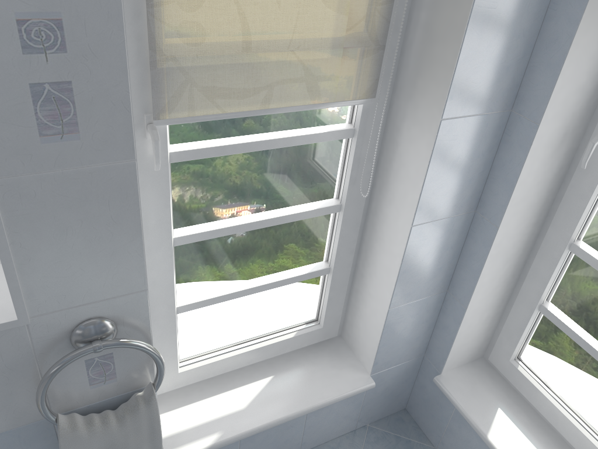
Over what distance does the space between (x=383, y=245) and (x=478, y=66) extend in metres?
0.61

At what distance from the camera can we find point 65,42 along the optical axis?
0.82 metres

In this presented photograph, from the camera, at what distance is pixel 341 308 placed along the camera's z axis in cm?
190

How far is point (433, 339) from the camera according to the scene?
75.7 inches

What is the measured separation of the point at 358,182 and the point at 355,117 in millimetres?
215

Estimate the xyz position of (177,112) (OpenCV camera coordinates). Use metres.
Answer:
(-0.27, -0.25, 1.16)

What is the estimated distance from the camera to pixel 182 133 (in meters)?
1.23

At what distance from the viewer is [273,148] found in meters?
1.37

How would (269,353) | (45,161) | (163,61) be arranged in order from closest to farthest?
(45,161)
(163,61)
(269,353)

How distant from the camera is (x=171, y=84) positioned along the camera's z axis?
1118mm

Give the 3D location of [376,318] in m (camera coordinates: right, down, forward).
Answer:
(0.26, 0.32, 1.77)

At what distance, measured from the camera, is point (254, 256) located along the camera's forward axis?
1567mm

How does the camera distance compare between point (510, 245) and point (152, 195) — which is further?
point (510, 245)

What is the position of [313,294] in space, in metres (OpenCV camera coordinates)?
(0.05, 0.24, 1.80)

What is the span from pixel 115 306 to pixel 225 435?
69 centimetres

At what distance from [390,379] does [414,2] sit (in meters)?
1.33

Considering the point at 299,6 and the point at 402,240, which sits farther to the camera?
the point at 402,240

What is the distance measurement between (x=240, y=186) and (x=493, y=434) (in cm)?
119

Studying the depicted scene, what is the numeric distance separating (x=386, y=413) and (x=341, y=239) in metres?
0.87

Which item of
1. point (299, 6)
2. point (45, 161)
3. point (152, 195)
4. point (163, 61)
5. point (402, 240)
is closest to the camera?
point (45, 161)

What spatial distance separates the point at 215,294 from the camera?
1580 millimetres

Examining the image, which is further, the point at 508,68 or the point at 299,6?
the point at 508,68

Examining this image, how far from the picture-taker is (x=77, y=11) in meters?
0.81
